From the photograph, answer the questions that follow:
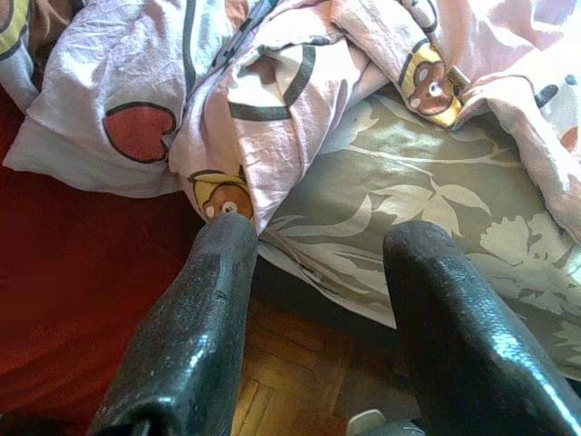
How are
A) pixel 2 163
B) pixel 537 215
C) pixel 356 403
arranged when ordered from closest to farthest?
pixel 537 215 → pixel 2 163 → pixel 356 403

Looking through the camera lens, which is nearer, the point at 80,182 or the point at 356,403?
the point at 80,182

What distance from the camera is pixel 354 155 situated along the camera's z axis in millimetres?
314

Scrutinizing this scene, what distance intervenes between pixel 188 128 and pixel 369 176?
16.3 cm

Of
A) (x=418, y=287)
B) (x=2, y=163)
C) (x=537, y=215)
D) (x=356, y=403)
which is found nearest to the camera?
(x=418, y=287)

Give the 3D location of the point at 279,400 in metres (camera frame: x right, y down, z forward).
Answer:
(-0.021, 0.307, 0.623)

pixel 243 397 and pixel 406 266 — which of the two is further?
pixel 243 397

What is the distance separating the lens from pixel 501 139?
11.53 inches

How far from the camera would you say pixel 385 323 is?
1.519 ft

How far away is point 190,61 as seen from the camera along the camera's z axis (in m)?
0.311

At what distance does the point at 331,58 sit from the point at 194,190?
0.525 ft

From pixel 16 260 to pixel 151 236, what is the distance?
0.142m

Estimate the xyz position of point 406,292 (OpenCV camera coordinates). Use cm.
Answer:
(2.7, 1.7, 8.7)

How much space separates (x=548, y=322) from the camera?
0.318 metres

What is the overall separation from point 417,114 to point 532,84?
8.6 cm

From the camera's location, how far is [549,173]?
0.260m

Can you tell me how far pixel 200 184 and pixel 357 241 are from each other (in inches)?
5.98

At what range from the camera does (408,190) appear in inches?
12.05

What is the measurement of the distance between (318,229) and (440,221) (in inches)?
4.37

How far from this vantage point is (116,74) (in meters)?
0.293

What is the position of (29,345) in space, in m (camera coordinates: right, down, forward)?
(-0.290, 0.139, 0.404)

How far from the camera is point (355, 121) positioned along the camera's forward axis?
316 millimetres

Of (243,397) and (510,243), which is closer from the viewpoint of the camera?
(510,243)
